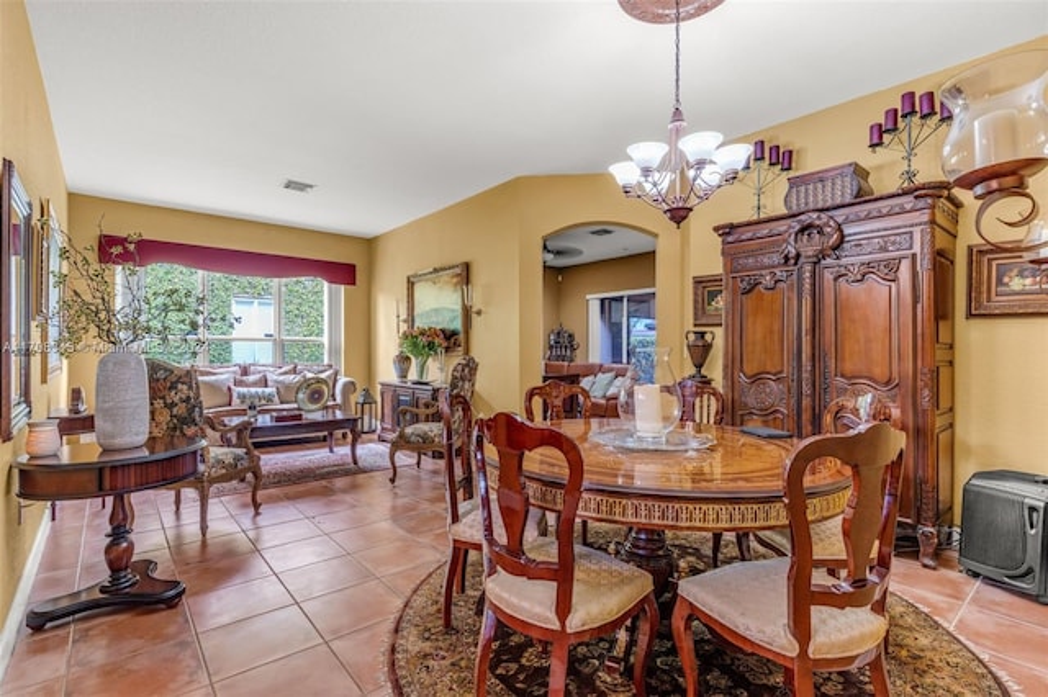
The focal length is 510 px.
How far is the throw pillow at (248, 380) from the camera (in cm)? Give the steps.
Endpoints: (233, 382), (266, 380)
Actual span ≈ 40.1 cm
Span in the image = sqrt((266 - 233)^2 + (382 - 380)^2) = 33 px
Depth = focal length * actual span / span in the image = 510 * 40.1 / 33 = 619.7 cm
